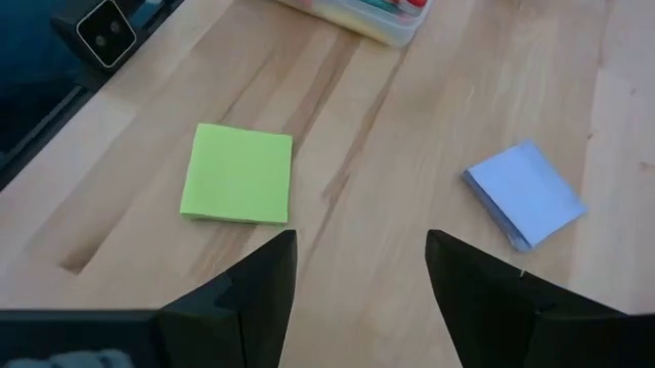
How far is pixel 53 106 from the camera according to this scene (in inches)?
10.98

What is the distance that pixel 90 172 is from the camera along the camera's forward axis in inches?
10.15

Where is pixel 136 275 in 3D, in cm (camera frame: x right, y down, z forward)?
(-13.4, 6.2, 23.0)

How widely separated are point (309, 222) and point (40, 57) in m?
0.633

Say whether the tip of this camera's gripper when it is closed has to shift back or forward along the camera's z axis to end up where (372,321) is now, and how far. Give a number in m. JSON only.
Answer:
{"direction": "forward", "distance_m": 0.120}

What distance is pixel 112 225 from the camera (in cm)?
24.3

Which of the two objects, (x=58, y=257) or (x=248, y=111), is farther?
(x=248, y=111)

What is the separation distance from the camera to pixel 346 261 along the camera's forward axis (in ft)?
0.801

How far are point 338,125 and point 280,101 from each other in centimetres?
5.6

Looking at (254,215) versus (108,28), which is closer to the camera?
(254,215)

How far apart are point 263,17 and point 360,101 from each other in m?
0.139

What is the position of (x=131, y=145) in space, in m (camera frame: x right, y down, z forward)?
(-0.161, -0.033, 0.269)

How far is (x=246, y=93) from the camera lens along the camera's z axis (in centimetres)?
29.8

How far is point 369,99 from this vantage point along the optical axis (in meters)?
0.304

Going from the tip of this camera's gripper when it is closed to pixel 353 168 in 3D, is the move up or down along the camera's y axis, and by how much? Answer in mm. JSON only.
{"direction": "up", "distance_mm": 34}

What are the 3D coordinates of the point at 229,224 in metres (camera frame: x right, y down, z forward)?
(-0.074, 0.028, 0.249)

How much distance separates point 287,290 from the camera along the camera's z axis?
0.091m

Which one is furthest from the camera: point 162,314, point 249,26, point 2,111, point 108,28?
point 2,111

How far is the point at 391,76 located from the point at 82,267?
297mm

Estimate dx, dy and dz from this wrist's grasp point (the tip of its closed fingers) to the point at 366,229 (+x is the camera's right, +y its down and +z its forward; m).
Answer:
(0.019, 0.015, 0.146)

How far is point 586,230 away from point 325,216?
0.213 metres

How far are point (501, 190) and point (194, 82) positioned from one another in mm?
281

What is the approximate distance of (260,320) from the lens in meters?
0.069

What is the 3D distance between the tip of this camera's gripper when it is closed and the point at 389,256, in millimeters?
147

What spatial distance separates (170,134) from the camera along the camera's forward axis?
0.905 ft

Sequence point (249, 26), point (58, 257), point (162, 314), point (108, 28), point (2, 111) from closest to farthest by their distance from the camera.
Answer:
1. point (162, 314)
2. point (58, 257)
3. point (108, 28)
4. point (249, 26)
5. point (2, 111)
